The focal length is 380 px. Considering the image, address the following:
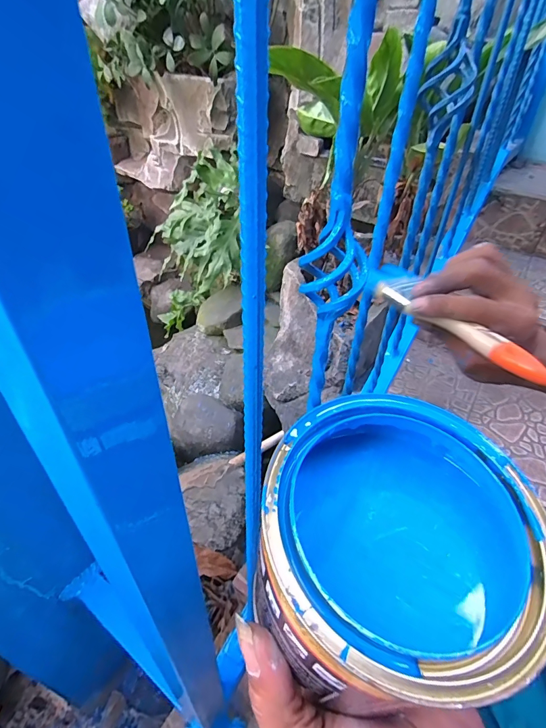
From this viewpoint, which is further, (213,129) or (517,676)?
(213,129)

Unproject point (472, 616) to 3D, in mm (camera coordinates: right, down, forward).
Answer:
(73, 92, 140)

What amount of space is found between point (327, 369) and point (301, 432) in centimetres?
61.8

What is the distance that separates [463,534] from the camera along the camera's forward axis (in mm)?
163

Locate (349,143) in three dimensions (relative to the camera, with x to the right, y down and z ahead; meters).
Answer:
(0.045, -0.130, 0.216)

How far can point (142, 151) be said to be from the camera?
6.694ft

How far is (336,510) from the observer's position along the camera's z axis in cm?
16.9

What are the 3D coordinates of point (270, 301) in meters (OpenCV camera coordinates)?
(-0.008, -0.239, 1.434)

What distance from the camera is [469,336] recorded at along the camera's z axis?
0.285 meters

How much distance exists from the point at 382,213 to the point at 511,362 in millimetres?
174

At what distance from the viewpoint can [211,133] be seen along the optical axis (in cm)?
137.2

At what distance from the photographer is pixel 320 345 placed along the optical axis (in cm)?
31.5

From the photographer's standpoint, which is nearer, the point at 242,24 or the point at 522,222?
the point at 242,24

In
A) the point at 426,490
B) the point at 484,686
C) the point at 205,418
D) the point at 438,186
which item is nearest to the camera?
the point at 484,686

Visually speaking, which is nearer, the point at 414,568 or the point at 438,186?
the point at 414,568

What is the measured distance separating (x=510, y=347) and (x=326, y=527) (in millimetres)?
195

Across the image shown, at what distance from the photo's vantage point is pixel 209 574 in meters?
0.841

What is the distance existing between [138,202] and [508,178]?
6.522 feet

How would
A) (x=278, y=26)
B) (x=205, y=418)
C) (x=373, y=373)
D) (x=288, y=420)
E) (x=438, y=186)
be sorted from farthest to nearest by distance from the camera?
1. (x=278, y=26)
2. (x=205, y=418)
3. (x=288, y=420)
4. (x=373, y=373)
5. (x=438, y=186)

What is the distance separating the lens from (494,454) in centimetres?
16.5

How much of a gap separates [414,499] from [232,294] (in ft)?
4.405

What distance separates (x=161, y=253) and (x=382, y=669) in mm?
2316

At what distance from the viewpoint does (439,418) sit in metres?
0.176
